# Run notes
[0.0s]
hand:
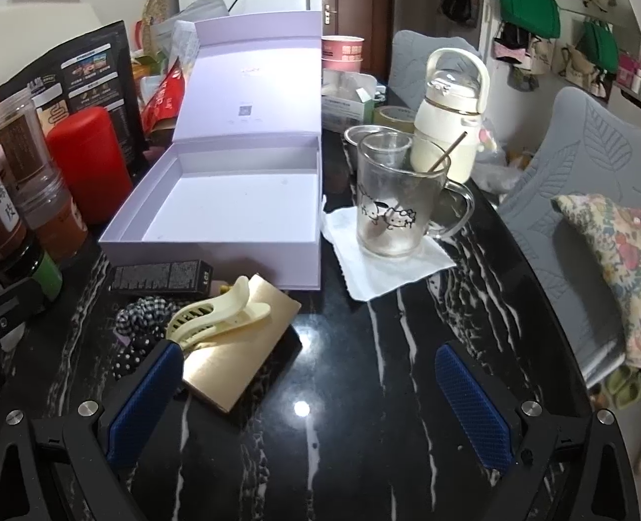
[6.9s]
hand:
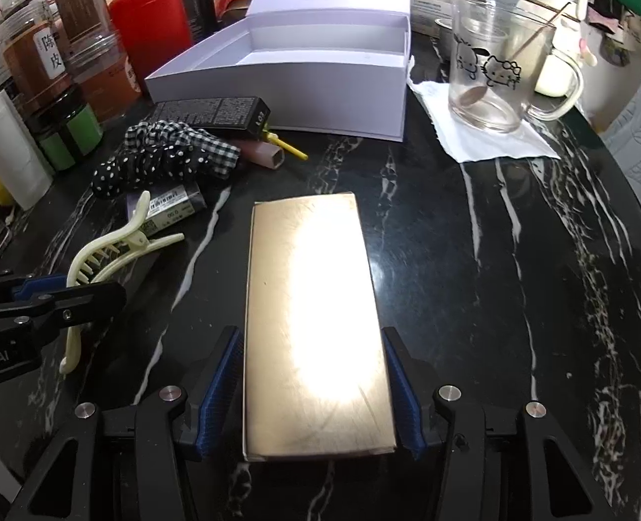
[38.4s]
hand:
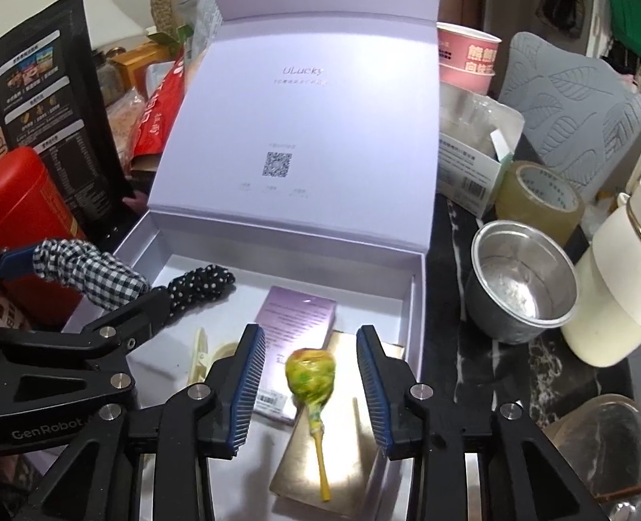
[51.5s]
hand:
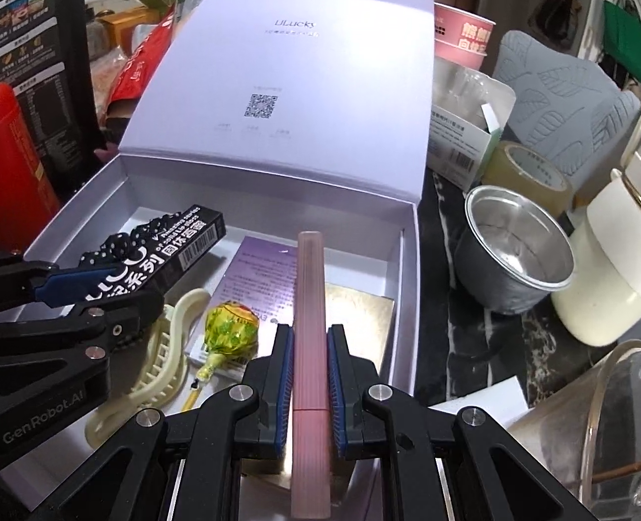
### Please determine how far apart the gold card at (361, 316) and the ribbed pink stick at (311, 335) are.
Roughly 1.2 inches.

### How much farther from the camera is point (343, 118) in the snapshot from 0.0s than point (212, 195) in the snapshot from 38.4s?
11.7 inches.

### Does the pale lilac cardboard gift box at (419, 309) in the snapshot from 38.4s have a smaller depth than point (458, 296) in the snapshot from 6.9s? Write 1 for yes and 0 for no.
0

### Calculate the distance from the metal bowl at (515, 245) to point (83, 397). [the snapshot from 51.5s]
Roughly 11.0 inches.

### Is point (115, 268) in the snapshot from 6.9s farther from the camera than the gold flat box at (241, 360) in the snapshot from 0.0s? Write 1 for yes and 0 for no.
0

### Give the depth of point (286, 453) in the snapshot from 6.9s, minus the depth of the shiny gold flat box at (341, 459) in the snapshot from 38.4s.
-2.0 inches.

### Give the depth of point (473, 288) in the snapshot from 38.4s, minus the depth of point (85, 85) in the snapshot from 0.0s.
-4.4 inches.

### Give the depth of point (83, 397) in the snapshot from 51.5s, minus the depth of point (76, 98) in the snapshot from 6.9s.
-5.5 inches.

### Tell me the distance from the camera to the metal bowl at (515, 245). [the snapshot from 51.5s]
Roughly 8.4 inches.

